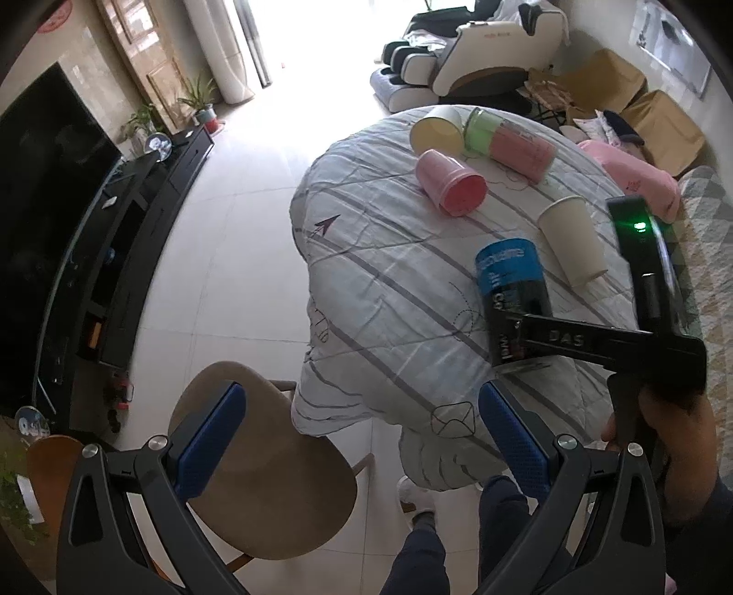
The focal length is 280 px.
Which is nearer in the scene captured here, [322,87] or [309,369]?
[309,369]

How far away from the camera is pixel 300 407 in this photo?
37.0 centimetres

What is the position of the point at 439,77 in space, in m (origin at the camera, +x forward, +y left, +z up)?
(1.230, -0.468, 1.323)

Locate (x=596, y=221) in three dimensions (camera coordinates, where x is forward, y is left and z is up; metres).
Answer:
(0.294, -0.348, 0.118)

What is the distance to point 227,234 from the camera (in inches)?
49.20

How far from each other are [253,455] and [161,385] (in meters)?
0.840

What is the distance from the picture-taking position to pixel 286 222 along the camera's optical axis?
1243 millimetres

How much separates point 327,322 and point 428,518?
2.597 ft

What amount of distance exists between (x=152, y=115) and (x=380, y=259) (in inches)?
80.38

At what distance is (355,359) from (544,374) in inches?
7.46

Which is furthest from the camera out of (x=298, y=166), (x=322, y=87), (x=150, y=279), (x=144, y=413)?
(x=322, y=87)

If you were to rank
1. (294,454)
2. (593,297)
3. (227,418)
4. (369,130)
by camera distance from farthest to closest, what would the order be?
(294,454) > (369,130) > (593,297) > (227,418)

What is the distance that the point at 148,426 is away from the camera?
2.975 ft

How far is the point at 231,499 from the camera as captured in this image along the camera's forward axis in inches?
16.95

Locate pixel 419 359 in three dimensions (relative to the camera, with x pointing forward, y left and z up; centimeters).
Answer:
(24.8, -5.3, -5.3)

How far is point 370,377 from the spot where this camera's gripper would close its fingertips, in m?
0.128

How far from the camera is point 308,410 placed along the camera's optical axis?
1.181 ft

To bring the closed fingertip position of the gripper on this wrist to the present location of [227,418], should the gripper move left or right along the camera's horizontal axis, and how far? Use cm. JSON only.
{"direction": "left", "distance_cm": 5.0}

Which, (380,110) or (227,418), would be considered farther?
(380,110)

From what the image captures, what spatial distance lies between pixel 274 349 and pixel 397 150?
848 mm

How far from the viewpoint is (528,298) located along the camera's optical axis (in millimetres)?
198

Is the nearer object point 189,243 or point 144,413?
point 144,413

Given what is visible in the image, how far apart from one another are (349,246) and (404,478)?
815 millimetres

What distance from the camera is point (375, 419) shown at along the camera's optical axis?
888 mm

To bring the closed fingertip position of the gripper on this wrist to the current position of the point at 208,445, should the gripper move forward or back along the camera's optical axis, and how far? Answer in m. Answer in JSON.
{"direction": "back", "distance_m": 0.055}

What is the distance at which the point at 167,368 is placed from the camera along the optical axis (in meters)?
1.006

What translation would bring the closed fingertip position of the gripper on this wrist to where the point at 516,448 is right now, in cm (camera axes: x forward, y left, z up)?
(-5.5, -5.3, -1.5)
